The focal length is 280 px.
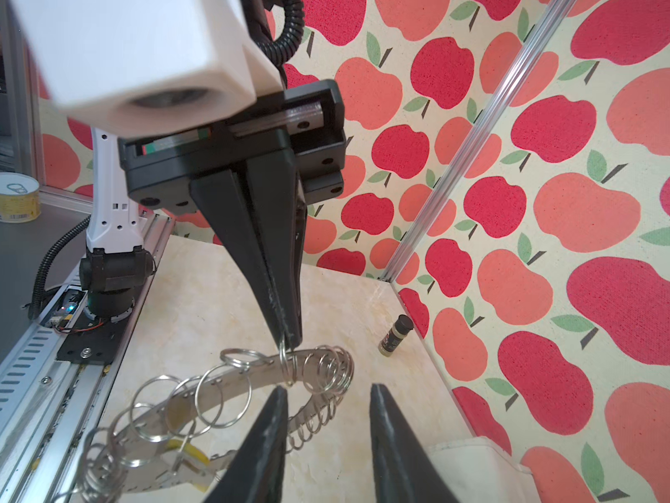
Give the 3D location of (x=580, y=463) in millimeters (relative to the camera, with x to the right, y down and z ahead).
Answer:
(436, 352, 525)

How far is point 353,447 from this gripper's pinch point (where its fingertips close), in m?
0.499

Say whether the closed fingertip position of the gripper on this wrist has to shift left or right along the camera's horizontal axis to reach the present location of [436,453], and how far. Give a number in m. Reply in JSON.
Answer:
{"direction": "right", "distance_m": 0.184}

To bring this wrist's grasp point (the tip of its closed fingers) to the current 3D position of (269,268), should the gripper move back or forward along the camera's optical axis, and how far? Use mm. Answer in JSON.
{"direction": "forward", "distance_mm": 24}

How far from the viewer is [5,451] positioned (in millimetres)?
325

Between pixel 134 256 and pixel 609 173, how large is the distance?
2.878ft

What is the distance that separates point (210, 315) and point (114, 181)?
0.990ft

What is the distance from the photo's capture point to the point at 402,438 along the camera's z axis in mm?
71

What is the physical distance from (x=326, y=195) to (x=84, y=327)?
50.5 cm

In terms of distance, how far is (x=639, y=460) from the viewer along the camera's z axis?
0.467 m

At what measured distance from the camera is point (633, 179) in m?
0.531

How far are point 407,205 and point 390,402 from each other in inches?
35.20

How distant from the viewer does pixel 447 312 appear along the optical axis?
0.832 metres

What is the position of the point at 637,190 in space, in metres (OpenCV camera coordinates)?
(0.554, -0.105, 0.524)

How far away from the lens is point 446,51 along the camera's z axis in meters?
0.685

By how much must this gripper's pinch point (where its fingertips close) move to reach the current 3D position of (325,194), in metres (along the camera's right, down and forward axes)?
(-0.002, -0.079, 0.074)

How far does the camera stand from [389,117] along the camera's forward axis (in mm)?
744

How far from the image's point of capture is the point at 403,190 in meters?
0.888

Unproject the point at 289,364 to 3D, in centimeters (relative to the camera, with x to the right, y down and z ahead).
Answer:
(-2.1, 4.7, 12.8)

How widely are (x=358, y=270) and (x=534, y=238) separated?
21.24 inches

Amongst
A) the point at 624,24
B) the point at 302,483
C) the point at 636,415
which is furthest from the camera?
the point at 624,24

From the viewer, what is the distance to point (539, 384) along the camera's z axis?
1.970 ft

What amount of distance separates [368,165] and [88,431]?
75.8 centimetres

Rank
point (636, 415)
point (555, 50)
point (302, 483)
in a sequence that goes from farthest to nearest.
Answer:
point (555, 50), point (636, 415), point (302, 483)

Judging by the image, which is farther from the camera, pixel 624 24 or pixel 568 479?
pixel 624 24

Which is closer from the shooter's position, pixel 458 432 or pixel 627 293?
pixel 627 293

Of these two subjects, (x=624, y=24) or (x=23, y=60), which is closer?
(x=23, y=60)
